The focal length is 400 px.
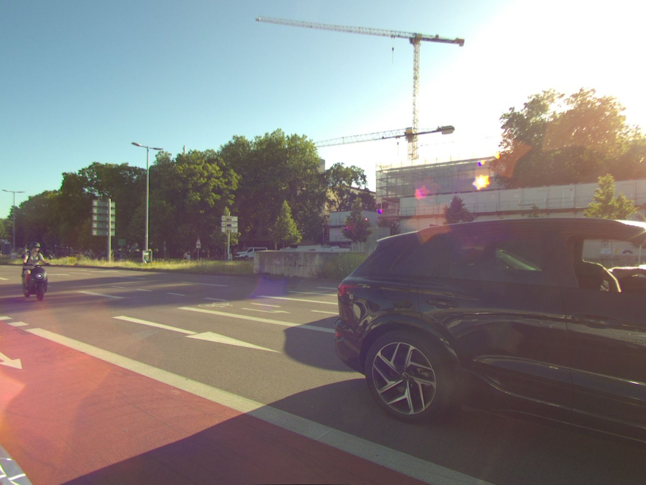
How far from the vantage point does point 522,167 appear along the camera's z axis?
2147 inches

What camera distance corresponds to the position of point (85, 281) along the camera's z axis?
60.8 feet

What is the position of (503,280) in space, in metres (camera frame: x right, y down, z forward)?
(1.30, 0.27, 2.99)

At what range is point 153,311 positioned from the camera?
9.28 m

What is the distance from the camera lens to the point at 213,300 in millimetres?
11219

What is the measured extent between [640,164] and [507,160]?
15176 millimetres

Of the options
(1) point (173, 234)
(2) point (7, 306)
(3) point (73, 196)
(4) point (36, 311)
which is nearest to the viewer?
(4) point (36, 311)

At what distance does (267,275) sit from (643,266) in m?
15.2

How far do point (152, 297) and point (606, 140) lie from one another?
5308 cm

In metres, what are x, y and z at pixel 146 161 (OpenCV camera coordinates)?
(-12.76, -5.71, 28.46)

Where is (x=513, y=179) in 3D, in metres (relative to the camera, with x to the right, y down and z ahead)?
(27.56, -8.89, 59.96)

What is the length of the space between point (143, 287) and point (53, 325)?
7587 mm

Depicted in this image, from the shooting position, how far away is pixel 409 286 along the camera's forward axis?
3.34 meters

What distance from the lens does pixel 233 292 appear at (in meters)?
13.3

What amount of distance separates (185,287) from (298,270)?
15.5 ft

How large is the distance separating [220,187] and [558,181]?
4864 centimetres

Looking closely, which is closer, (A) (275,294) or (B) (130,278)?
(A) (275,294)

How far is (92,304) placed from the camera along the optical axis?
1073 cm

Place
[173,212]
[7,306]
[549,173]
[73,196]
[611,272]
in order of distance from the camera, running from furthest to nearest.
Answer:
[73,196] > [173,212] > [549,173] > [7,306] > [611,272]

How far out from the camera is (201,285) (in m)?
15.6

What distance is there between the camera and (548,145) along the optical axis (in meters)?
51.7

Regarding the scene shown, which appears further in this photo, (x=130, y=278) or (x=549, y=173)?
(x=549, y=173)

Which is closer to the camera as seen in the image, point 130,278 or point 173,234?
point 130,278
